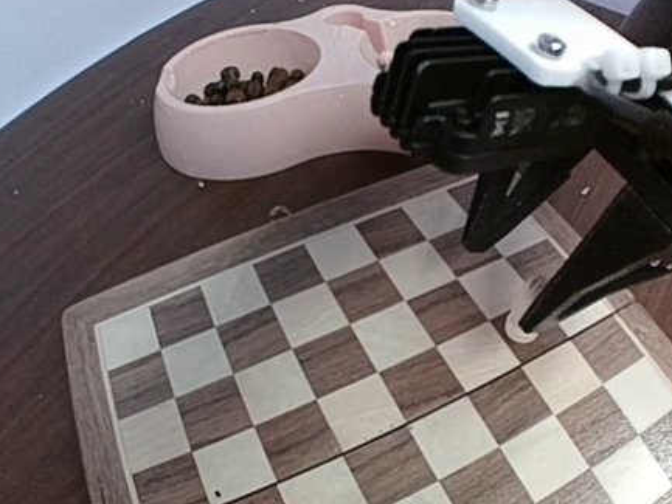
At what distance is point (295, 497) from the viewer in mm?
198

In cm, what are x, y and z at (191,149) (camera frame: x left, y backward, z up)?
(10.3, -36.2, 7.4)

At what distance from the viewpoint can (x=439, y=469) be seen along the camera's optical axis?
20.1cm

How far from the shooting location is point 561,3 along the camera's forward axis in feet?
0.41

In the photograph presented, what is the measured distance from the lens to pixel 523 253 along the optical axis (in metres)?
0.27

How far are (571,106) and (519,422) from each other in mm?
150

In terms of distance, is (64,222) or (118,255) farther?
(64,222)

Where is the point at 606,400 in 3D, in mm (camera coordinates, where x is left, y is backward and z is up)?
(-125, -212, -67)

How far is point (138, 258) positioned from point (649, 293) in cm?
32.4

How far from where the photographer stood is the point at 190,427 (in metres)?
0.22

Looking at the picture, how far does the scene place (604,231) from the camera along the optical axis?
0.513 ft

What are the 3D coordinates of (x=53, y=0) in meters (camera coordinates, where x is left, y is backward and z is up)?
(0.312, -0.483, 0.287)

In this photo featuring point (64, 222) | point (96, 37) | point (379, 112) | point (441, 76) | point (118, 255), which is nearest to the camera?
point (441, 76)

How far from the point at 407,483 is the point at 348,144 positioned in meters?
0.24

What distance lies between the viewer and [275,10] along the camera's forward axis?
1.870ft

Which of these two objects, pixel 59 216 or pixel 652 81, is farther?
pixel 59 216

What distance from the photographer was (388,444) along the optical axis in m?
0.21

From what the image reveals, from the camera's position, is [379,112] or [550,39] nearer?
[550,39]

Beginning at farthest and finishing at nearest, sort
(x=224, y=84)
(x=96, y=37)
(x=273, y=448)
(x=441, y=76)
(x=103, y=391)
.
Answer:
(x=96, y=37)
(x=224, y=84)
(x=103, y=391)
(x=273, y=448)
(x=441, y=76)

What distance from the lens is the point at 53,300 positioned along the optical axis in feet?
1.02

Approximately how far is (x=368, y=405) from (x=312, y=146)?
0.674 feet

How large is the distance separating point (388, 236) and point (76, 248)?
218 mm

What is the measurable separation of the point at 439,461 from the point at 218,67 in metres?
0.37
